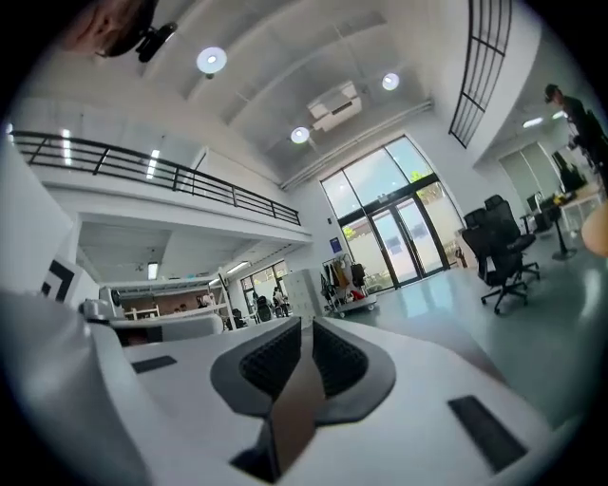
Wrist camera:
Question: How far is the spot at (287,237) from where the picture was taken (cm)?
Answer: approximately 385.2 cm

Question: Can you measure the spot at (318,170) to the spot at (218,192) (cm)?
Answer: approximately 349.5 cm

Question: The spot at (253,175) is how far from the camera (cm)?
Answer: approximately 425.7 cm

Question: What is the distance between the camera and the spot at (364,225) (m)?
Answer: approximately 4.457 m

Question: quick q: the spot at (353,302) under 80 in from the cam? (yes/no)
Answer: no

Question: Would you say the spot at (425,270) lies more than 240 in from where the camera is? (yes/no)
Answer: no

